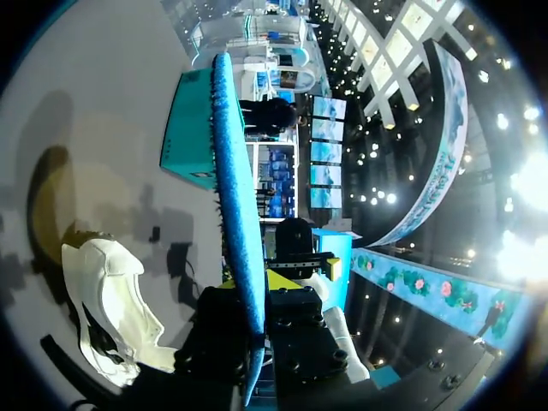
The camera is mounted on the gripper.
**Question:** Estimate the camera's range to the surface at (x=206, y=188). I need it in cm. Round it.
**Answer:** 71 cm.

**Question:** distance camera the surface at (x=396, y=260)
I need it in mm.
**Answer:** 3933 mm.

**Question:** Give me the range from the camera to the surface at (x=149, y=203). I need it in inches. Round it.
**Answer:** 13 in.

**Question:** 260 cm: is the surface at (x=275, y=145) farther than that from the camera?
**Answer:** Yes.

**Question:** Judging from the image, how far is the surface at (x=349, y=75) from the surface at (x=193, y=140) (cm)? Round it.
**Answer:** 805 cm.

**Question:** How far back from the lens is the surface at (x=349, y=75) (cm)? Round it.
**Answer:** 546 cm.

